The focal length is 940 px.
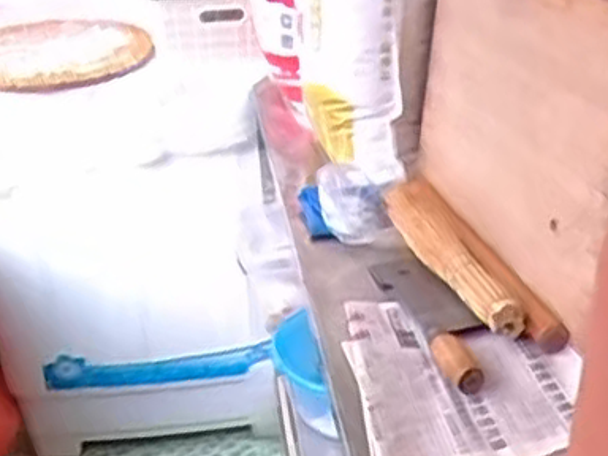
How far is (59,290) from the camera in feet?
5.847

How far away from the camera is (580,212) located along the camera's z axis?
31.32 inches

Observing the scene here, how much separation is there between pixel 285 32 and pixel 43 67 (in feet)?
1.311

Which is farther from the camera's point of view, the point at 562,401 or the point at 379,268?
the point at 379,268

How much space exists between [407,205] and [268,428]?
41.66 inches

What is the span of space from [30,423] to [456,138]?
1.220 metres

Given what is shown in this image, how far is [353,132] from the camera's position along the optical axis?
1141mm

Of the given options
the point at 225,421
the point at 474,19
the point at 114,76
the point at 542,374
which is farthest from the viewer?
the point at 225,421

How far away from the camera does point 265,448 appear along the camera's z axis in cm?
195.6

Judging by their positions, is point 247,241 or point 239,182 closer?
point 247,241

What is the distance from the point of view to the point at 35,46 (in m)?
1.499

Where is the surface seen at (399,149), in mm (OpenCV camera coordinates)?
(118, -97, 1157)

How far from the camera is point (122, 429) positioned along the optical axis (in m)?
1.927

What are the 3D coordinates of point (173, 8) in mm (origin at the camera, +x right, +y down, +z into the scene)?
(-198, -334, 1439)

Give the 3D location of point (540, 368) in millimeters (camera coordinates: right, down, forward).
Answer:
(205, 122, 807)

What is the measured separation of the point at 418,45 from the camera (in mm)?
1107

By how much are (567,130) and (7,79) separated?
0.957 m

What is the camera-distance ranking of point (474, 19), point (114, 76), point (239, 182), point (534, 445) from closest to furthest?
point (534, 445), point (474, 19), point (114, 76), point (239, 182)

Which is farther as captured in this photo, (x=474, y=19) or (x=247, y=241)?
(x=247, y=241)

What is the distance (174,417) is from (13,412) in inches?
12.15

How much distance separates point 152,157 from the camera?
1577 mm

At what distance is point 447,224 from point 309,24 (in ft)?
1.025

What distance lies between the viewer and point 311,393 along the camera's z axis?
1.365 m
